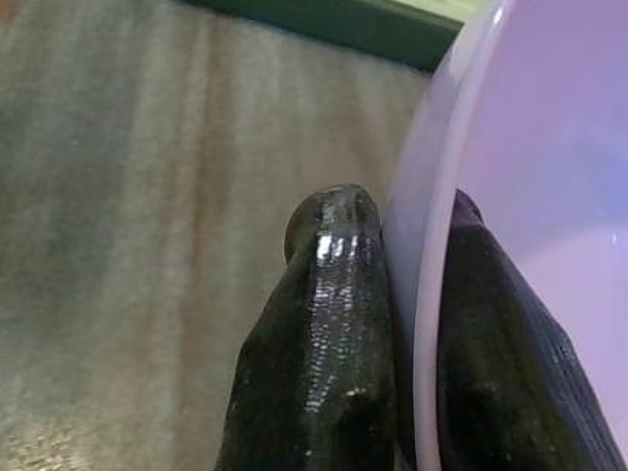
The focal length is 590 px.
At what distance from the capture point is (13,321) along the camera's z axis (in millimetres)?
141

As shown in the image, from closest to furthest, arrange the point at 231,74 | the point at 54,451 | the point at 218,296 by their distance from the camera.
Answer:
the point at 54,451 → the point at 218,296 → the point at 231,74

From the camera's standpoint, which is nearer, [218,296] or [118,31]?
[218,296]

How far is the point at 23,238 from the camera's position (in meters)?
0.15

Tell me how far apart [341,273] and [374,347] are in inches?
0.42

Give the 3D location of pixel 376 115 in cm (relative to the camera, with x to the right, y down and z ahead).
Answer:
(2.3, -4.4, 20.9)

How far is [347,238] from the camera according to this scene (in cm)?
7.4

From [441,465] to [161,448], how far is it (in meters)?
0.08

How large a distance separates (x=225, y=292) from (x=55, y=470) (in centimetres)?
5.2

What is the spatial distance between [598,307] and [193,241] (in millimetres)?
104

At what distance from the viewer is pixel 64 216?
6.29 inches

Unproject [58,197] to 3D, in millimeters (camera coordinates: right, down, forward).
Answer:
(-67, -10, 163)

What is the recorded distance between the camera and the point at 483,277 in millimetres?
66

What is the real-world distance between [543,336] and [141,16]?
0.20 meters

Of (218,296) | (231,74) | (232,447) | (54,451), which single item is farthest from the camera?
(231,74)

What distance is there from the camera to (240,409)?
0.06 m

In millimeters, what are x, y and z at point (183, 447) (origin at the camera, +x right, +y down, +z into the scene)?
(-27, 45, 133)

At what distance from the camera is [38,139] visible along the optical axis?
0.17 m

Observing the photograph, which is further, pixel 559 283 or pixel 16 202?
pixel 16 202

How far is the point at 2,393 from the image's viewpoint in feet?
0.43

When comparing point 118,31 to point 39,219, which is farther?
point 118,31

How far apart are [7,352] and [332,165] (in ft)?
0.33

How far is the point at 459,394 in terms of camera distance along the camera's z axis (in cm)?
6.0
